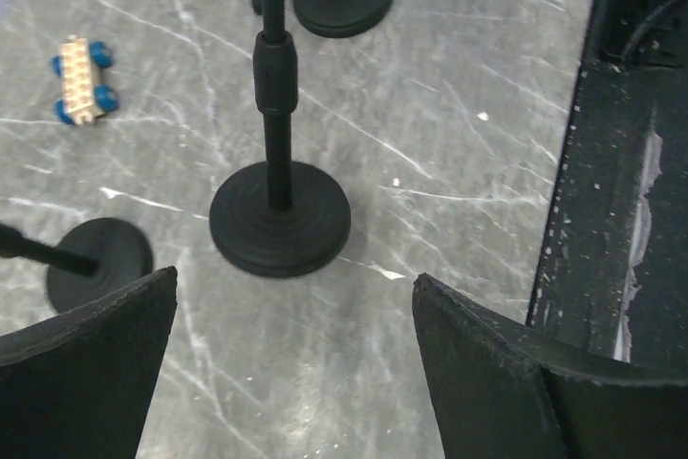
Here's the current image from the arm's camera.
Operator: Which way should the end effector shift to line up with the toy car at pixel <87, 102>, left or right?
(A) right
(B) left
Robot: B
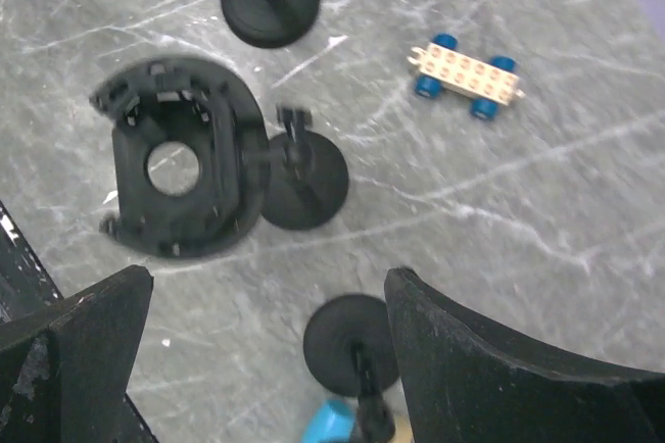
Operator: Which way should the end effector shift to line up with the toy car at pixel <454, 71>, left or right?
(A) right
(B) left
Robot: A
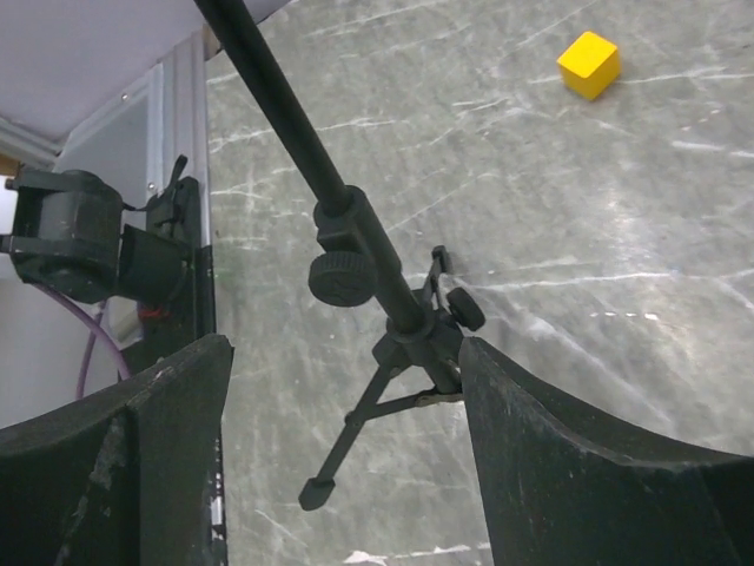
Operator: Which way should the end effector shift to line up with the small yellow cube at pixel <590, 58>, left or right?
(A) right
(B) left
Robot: A
